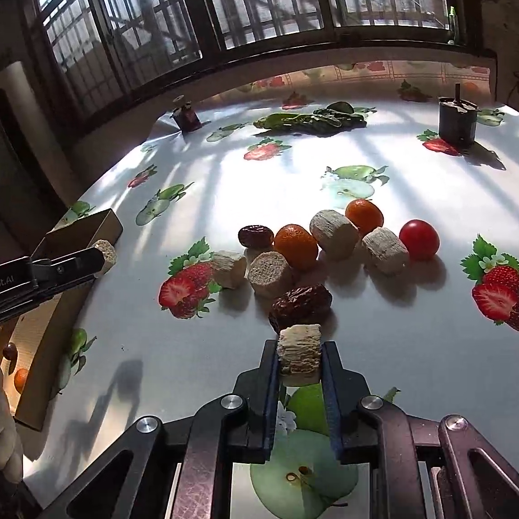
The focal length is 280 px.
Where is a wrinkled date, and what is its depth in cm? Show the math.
Location: (300, 302)
Endpoints: (269, 313), (332, 301)
Span in pixels = sqrt((332 - 269)^2 + (313 - 301)^2) = 64 px
Physical span ≈ 4.3 cm
Depth = focal length * physical span / span in pixels = 280 * 4.3 / 64 = 18.8 cm
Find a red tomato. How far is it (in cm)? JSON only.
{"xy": [419, 239], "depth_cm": 19.0}
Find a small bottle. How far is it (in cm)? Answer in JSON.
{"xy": [186, 115], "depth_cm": 59.4}
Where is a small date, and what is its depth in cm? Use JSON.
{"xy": [255, 236], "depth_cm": 23.7}
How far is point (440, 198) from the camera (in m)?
0.247
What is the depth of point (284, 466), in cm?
13.1
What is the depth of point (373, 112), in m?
0.439
